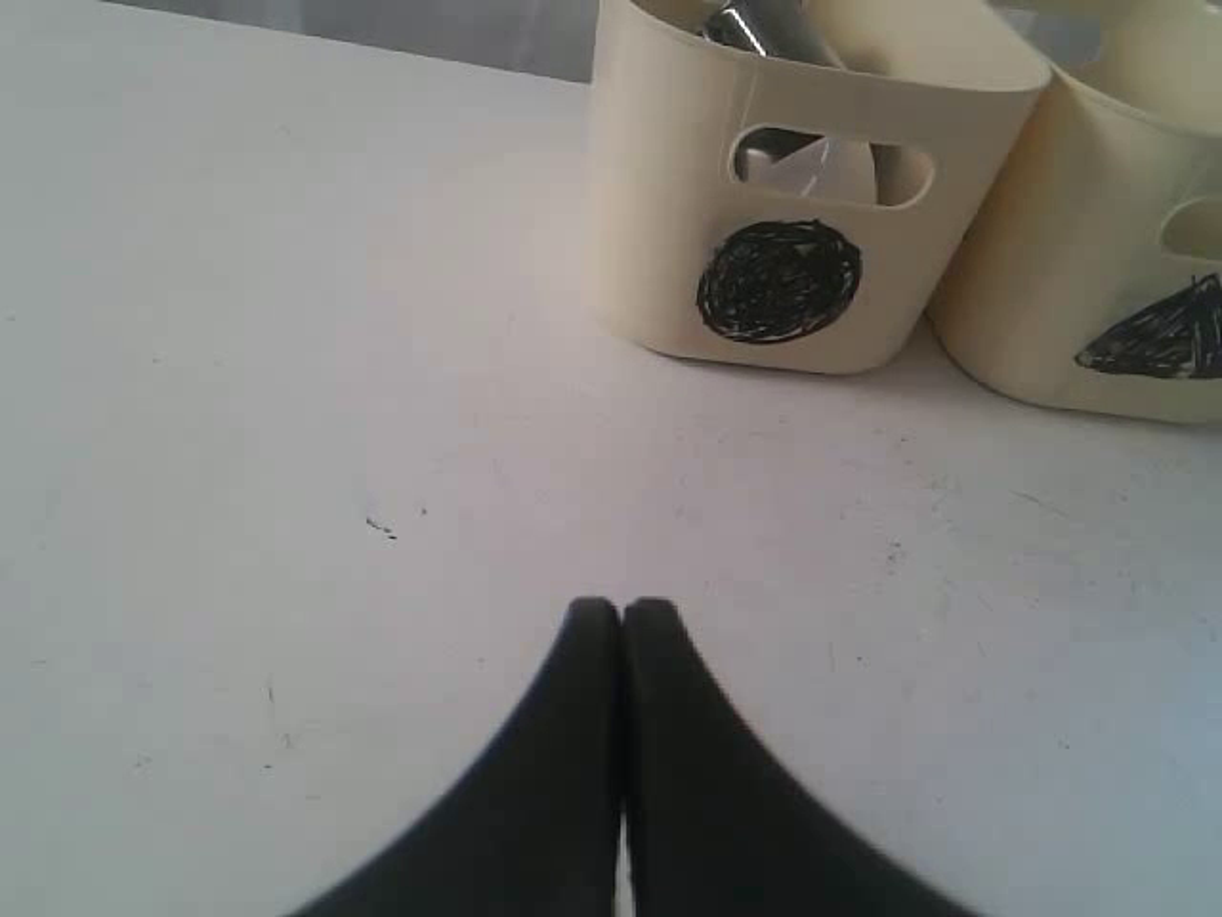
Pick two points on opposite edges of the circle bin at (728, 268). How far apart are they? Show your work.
Actual size ≈ 15.8 cm
Edge pixels: (592, 186), (988, 186)
Size in the image = 988 − 592 = 396 px
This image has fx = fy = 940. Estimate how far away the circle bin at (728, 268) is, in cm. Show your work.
Depth = focal length × actual size / size in the image = 940 × 15.8 / 396 = 37.5 cm
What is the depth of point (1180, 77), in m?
0.558
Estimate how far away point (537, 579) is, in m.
0.305
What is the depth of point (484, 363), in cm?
39.7
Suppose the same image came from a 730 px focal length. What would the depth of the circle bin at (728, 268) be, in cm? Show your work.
Depth = focal length × actual size / size in the image = 730 × 15.8 / 396 = 29.1 cm
